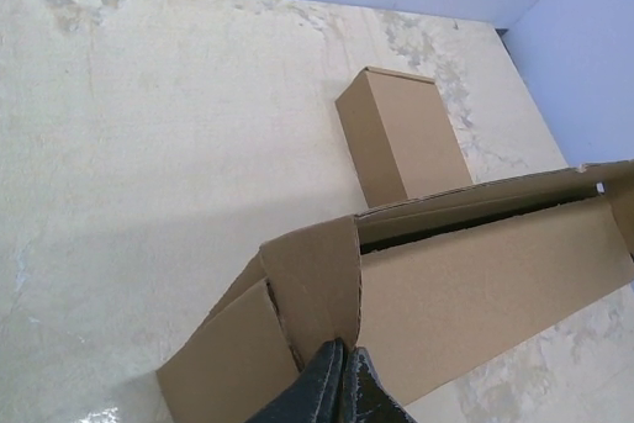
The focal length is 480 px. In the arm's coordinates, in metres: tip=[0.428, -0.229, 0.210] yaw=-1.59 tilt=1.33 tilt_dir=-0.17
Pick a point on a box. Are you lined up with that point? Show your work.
Box: pixel (439, 281)
Where the gripper would land, going straight down: (248, 403)
Gap right in the image ≈ 0.052 m
Gap up in the image ≈ 0.043 m
Image right, in the arm's axes = (cos(yaw), sin(yaw)) = (cos(-1.59), sin(-1.59)) = (-0.019, -1.000)
Image up, in the arm's axes = (-sin(yaw), cos(yaw)) = (1.000, -0.019)
Move = gap right × image right + gap up × image up = 0.052 × (-0.019, -1.000) + 0.043 × (1.000, -0.019) = (0.042, -0.053) m
Goal = tip + move = (0.428, -0.229) + (0.042, -0.053) = (0.470, -0.282) m
Distance to move = √(0.042² + (-0.053)²) = 0.068 m
Lined up (within 0.02 m)? 0.068 ≥ 0.02, so no
